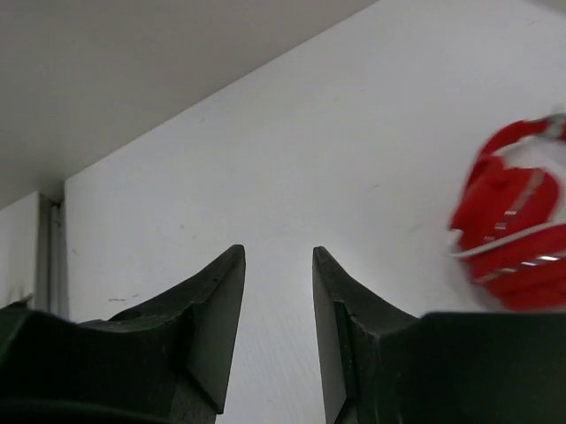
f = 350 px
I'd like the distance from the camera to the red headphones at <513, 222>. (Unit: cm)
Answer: The red headphones at <513, 222> lies at roughly 23.8 cm from the camera.
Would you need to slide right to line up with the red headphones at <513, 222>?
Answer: Yes.
